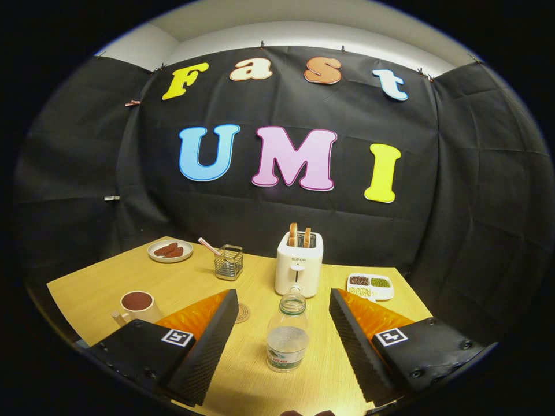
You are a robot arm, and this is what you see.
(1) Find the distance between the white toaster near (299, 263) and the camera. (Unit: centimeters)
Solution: 46.6cm.
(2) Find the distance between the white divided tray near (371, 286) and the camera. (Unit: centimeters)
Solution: 49.3cm.
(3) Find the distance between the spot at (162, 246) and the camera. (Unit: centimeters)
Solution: 72.0cm.
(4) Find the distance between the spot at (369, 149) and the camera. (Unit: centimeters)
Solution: 73.9cm.
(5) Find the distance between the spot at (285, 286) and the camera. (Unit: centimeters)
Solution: 49.2cm.
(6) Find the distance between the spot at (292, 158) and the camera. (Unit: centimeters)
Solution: 77.8cm.
